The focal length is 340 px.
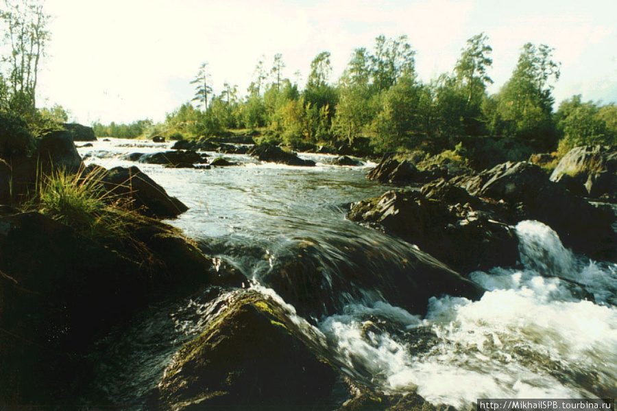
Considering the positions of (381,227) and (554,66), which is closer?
(381,227)

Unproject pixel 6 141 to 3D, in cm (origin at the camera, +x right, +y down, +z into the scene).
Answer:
(-653, -139, 746)

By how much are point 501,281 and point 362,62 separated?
6423cm

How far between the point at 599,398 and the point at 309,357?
3109 mm

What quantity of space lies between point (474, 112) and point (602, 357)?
52.6 m

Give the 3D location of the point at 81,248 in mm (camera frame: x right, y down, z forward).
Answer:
(-2107, 400, 3195)

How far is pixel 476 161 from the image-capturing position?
114 feet

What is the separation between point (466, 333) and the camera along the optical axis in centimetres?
461

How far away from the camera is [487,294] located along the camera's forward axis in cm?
617

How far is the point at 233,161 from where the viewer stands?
24672 millimetres

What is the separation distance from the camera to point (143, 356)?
2.84 metres

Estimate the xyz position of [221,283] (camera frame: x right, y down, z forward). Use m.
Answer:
(-1.01, 0.90, 3.98)

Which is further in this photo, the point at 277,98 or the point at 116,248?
the point at 277,98

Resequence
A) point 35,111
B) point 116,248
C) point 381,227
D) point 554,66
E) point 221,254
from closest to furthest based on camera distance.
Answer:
point 116,248 → point 221,254 → point 381,227 → point 35,111 → point 554,66

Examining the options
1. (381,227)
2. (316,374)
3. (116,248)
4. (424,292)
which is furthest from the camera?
(381,227)

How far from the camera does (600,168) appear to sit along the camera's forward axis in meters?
19.8

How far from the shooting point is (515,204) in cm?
1277

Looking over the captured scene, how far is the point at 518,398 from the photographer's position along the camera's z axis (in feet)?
10.7

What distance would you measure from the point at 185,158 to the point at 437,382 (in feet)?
67.3

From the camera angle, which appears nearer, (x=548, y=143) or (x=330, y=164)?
(x=330, y=164)

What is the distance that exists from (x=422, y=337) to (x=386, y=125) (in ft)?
123

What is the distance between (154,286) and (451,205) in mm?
9193

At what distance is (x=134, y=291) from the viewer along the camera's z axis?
3.51 m
